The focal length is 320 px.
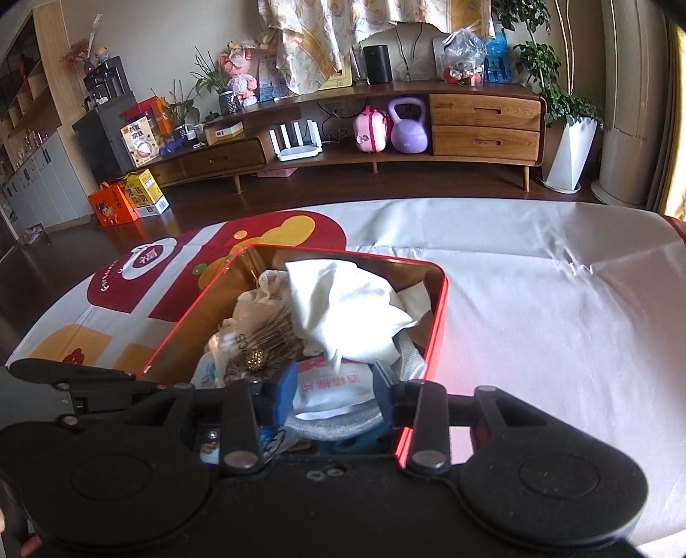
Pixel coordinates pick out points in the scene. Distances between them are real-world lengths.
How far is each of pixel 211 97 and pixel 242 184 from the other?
0.631 meters

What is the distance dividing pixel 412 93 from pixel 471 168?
1.691 feet

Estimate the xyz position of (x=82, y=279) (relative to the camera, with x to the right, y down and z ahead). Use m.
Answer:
(-1.575, -0.082, 1.511)

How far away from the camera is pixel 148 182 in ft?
5.597

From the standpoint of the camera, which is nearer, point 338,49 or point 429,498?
point 429,498

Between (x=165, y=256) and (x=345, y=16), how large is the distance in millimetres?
1424

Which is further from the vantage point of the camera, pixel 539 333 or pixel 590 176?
pixel 590 176

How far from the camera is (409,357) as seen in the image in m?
0.162

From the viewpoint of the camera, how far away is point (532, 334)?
0.742 feet

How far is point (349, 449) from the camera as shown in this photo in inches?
5.96

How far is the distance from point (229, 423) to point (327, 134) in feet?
5.977

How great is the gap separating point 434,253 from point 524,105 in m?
1.206

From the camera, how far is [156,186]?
1761 millimetres

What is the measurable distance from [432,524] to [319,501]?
0.063ft

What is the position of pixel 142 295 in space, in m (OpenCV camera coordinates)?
(-0.258, 0.004, 0.370)

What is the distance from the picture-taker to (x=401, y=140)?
4.306 feet

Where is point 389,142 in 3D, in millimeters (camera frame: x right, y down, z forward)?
(248, -715, 1399)

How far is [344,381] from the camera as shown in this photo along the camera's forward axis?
0.161 metres

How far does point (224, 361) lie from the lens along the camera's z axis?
0.211m

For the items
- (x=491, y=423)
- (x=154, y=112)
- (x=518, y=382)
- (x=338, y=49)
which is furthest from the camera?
(x=154, y=112)

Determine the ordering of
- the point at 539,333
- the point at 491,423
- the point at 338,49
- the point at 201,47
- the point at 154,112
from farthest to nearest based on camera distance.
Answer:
the point at 154,112 > the point at 201,47 > the point at 338,49 > the point at 539,333 > the point at 491,423

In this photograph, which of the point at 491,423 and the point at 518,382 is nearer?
the point at 491,423

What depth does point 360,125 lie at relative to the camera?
131.6 cm
